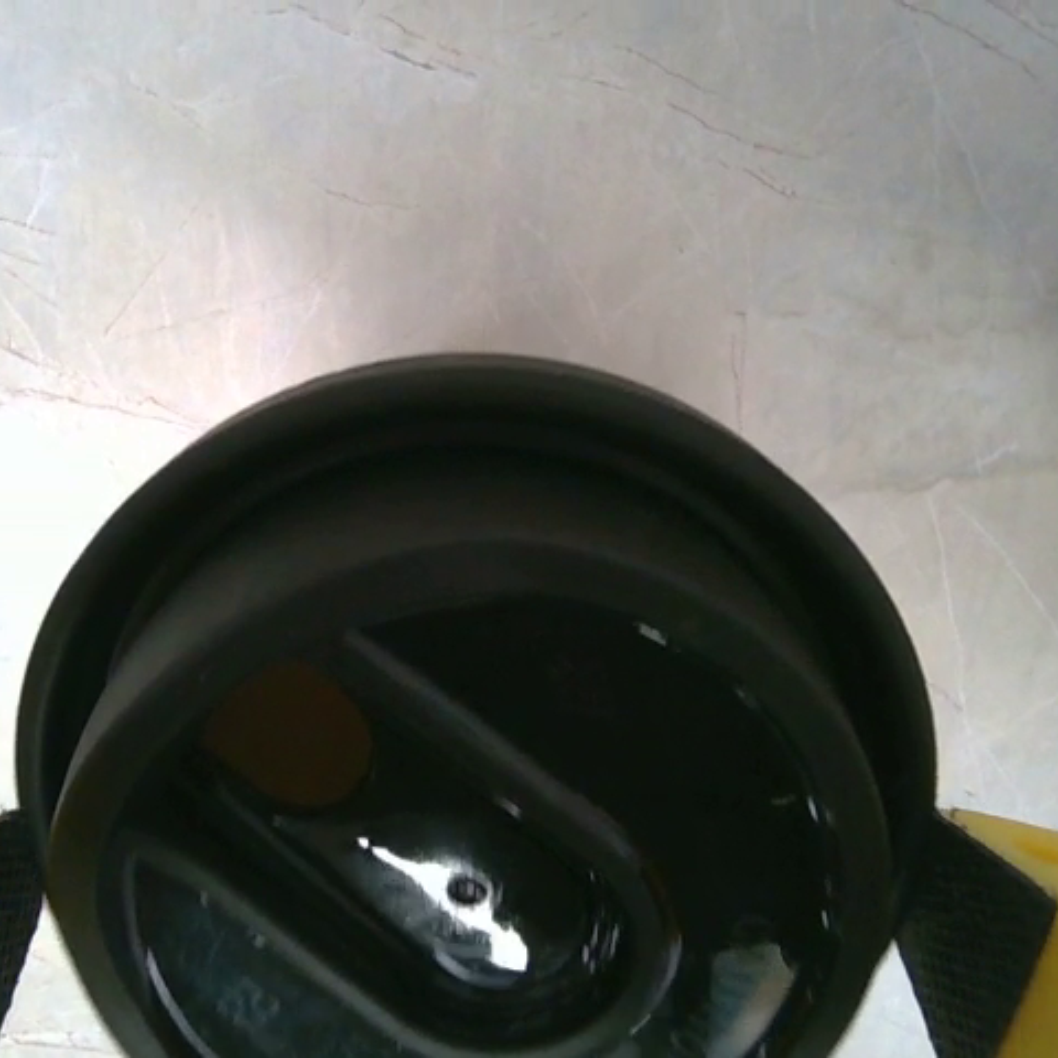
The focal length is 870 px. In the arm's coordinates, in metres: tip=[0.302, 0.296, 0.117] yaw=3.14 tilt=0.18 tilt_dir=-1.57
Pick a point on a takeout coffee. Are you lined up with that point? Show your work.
Takeout coffee: at (479, 662)
Where the gripper would land: (459, 858)
Gap right in the picture ≈ 0.002 m
Gap up in the picture ≈ 0.032 m
Picture right, in the arm's axes = (cos(yaw), sin(yaw)) = (cos(3.14), sin(3.14)) = (-1.000, 0.002)
Picture up, in the arm's axes = (-sin(yaw), cos(yaw)) = (-0.002, -1.000)
Move = gap right × picture right + gap up × picture up = 0.002 × (-1.000, 0.002) + 0.032 × (-0.002, -1.000) = (-0.002, -0.032) m
Goal = tip + move = (0.302, 0.296) + (-0.002, -0.032) = (0.300, 0.264) m
Distance to move = √((-0.002)² + (-0.032)²) = 0.032 m
Lined up (within 0.02 m)? 0.032 ≥ 0.02, so no
